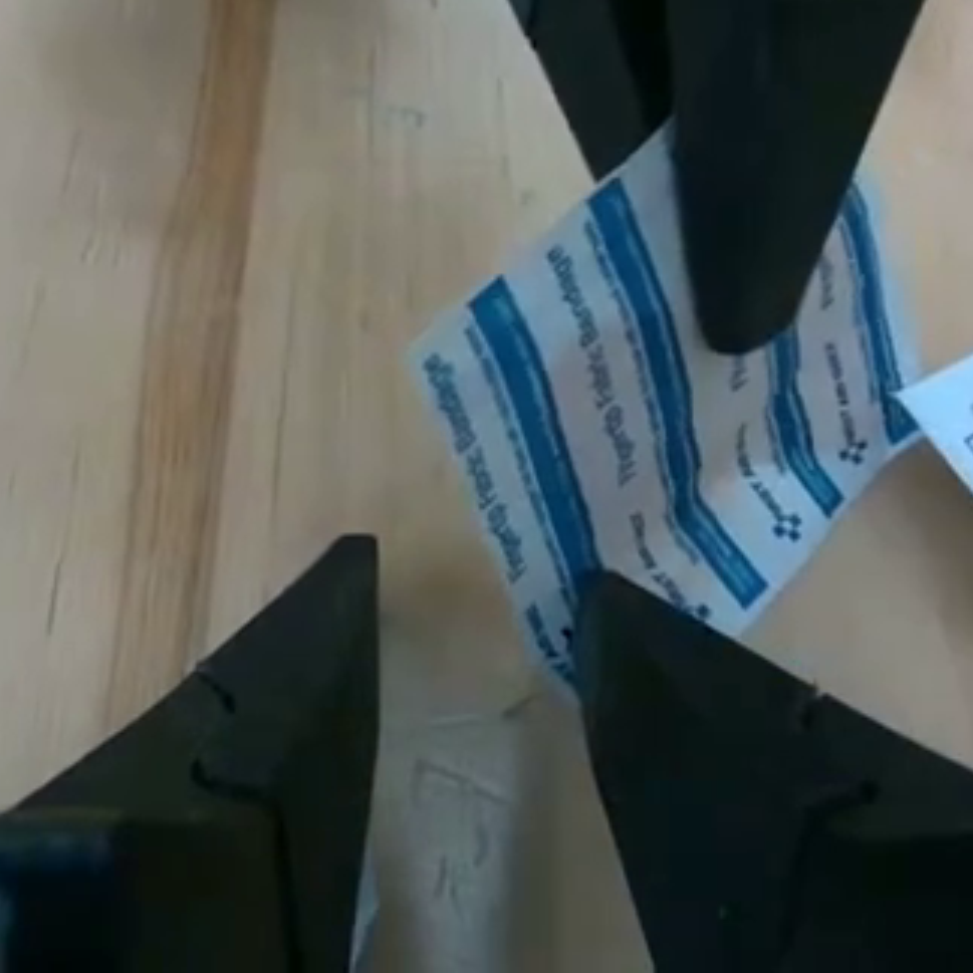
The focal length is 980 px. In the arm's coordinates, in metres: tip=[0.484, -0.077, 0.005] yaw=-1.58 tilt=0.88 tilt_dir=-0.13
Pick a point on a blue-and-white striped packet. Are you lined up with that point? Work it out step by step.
Blue-and-white striped packet: pixel (625, 417)
Spot straight below the gripper: (478, 609)
Offset right in the image ≈ 0.010 m
Offset up in the image ≈ 0.011 m
Image right, in the arm's axes = (cos(yaw), sin(yaw)) = (cos(-1.58), sin(-1.58)) = (-0.009, -1.000)
Image up, in the arm's axes = (-sin(yaw), cos(yaw)) = (1.000, -0.009)
Move = offset right × image right + offset up × image up = 0.010 × (-0.009, -1.000) + 0.011 × (1.000, -0.009) = (0.011, -0.010) m
Goal = tip + move = (0.484, -0.077) + (0.011, -0.010) = (0.495, -0.087) m
Distance to move = √(0.011² + (-0.010)²) = 0.015 m
Lined up (within 0.02 m)? 0.015 < 0.02, so yes
